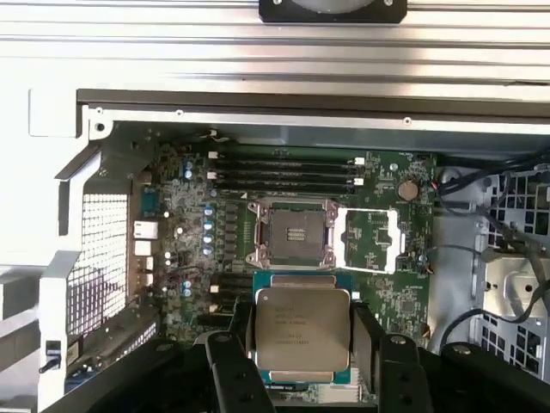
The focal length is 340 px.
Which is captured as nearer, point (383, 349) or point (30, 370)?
point (383, 349)

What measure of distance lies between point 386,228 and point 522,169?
0.136m

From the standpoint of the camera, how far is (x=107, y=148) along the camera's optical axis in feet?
0.755

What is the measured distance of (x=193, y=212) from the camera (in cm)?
35.9

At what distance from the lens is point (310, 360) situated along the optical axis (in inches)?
6.08

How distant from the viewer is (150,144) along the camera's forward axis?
30.2 centimetres

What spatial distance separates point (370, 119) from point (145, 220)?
0.769 ft

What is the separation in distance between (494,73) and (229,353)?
0.416 m

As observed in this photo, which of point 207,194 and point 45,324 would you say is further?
point 207,194

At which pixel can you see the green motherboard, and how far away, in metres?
(193, 227), 0.359 metres

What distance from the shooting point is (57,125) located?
0.209 meters

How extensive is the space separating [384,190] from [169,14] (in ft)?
1.007

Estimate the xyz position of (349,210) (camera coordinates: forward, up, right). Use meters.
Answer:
(0.353, 0.000, 0.076)

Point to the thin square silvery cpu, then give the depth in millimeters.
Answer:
(301,329), 154 millimeters

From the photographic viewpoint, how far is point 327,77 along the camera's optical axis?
0.374 meters

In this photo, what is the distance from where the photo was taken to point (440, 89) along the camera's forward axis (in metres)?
0.371

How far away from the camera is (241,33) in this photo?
1.230ft

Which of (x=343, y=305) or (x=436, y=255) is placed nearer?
(x=343, y=305)

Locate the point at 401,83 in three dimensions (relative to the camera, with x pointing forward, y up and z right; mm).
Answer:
(371, 139, 138)
